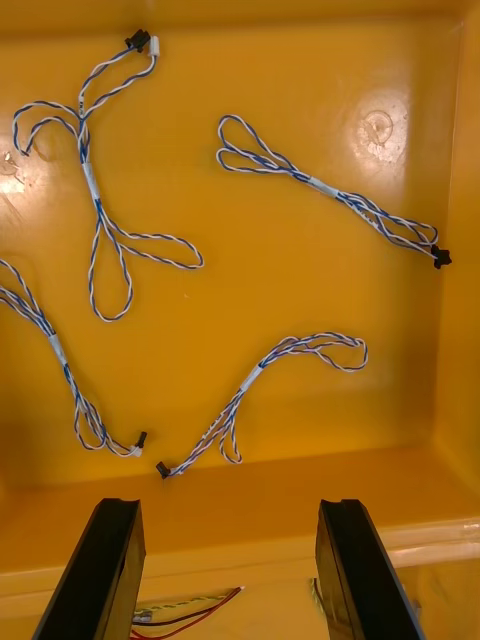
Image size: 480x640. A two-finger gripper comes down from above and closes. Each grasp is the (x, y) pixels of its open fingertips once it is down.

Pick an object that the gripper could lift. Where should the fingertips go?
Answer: [[244, 350], [274, 379]]

